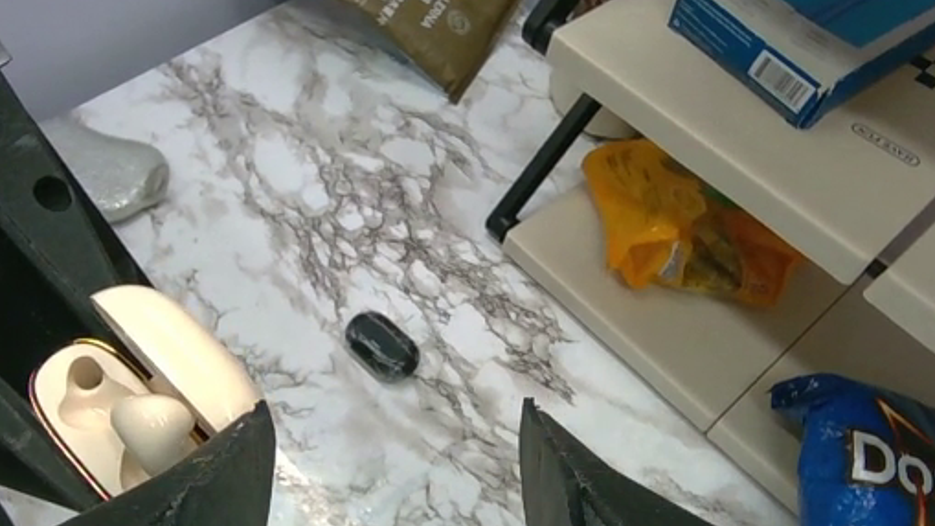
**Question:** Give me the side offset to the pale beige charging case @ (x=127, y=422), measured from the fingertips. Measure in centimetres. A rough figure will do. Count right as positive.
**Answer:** -5

